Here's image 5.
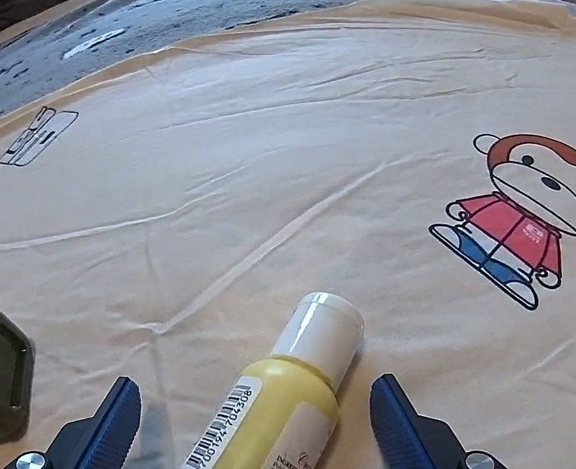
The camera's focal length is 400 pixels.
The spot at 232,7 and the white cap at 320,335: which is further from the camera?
spot at 232,7
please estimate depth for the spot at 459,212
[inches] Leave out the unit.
6.5
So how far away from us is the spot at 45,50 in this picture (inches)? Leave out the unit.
20.2
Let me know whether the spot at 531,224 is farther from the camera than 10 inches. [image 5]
no
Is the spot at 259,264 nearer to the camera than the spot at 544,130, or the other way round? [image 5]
spot at 259,264
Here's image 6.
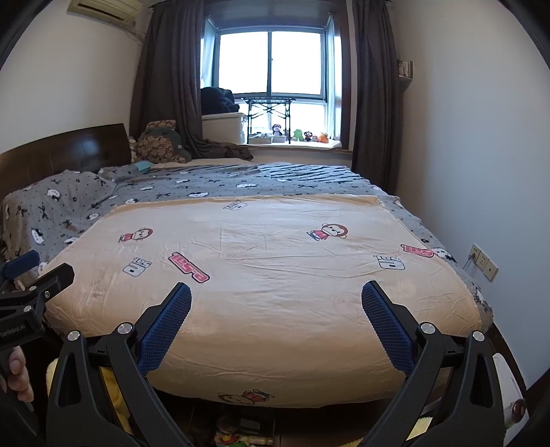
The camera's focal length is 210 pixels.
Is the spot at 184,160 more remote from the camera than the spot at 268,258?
yes
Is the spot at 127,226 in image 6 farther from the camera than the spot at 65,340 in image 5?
yes
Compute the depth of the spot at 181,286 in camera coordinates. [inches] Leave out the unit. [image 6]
4.1
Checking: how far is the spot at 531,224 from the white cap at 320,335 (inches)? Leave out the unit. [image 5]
4.4
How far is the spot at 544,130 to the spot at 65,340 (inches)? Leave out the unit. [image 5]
10.9
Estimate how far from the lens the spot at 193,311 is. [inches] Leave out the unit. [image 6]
12.8
